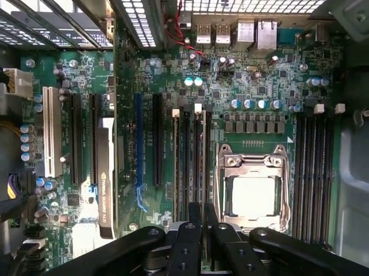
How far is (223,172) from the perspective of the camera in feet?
0.75

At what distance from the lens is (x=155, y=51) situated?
223 mm

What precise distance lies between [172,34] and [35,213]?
0.22 metres

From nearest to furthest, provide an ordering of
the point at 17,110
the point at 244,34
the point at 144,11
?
1. the point at 144,11
2. the point at 244,34
3. the point at 17,110

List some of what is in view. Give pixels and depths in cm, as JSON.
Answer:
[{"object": "black expansion card", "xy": [104, 173], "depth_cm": 16.0}, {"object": "CPU socket", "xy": [253, 192], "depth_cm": 22.6}]

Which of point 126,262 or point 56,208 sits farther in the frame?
point 56,208

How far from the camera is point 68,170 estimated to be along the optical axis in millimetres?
229

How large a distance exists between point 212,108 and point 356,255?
0.20 metres

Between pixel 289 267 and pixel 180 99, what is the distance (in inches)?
6.68

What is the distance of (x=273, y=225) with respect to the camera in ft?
0.76

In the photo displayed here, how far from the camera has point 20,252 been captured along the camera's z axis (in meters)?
0.21

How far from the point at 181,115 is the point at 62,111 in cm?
11.8

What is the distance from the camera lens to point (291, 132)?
9.05 inches

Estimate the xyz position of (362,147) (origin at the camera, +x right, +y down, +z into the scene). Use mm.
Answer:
(167, 6, 210)

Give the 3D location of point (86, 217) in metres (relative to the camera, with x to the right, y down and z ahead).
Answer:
(-0.101, 0.079, 0.233)

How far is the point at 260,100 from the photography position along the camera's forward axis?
0.22 meters

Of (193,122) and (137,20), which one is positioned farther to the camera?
(193,122)

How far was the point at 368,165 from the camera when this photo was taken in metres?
0.20
